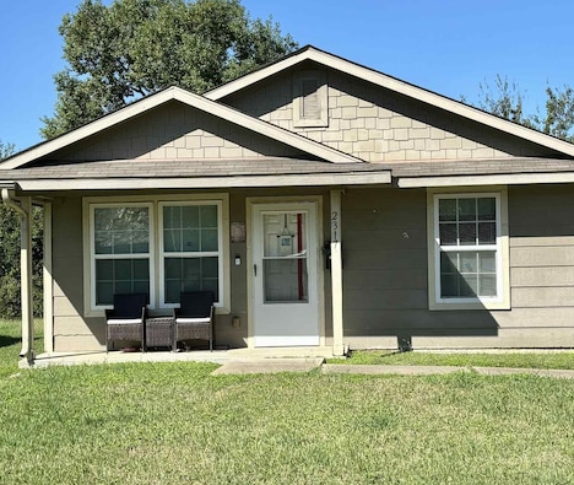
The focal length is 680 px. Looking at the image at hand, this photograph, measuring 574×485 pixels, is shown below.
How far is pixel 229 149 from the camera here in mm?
9790

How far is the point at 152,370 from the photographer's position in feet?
27.2

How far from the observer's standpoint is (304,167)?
29.8ft

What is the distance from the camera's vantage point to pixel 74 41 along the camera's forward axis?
3097 cm

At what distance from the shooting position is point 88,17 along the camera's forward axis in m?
31.1

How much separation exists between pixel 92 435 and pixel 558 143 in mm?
7612

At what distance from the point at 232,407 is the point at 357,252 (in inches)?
170

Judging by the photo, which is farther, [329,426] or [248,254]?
[248,254]

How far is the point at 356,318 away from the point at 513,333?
7.52 ft

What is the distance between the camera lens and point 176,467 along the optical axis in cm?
453

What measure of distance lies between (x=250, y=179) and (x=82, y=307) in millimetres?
3448

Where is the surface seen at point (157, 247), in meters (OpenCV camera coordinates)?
(-1.92, 0.08, 10.14)

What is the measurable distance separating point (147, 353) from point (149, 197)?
7.49 ft

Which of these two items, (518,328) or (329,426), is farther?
(518,328)

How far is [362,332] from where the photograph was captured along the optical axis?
32.8 feet

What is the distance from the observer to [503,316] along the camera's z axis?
32.1 feet

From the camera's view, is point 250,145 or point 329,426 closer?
point 329,426

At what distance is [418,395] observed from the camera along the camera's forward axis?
650cm

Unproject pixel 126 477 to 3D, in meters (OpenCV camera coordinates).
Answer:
(-1.03, 1.51, 4.36)

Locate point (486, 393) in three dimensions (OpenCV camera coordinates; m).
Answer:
(1.94, 1.47, 6.52)

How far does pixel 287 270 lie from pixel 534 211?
3702 millimetres
